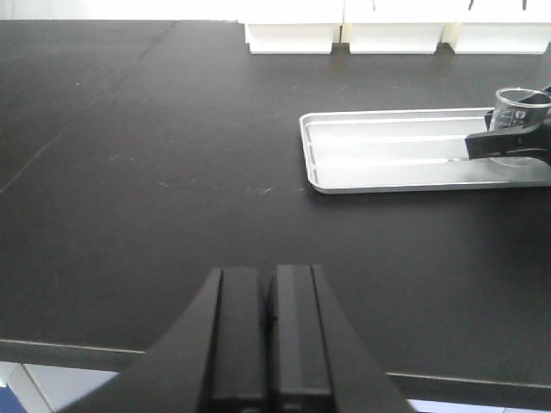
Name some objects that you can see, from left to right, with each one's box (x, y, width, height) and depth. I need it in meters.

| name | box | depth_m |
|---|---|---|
| white plastic bin | [240, 0, 104, 54] | 0.641 |
| silver metal tray | [300, 108, 251, 86] | 0.422 |
| white plastic bin | [343, 0, 112, 53] | 0.629 |
| white plastic bin | [443, 0, 108, 54] | 0.610 |

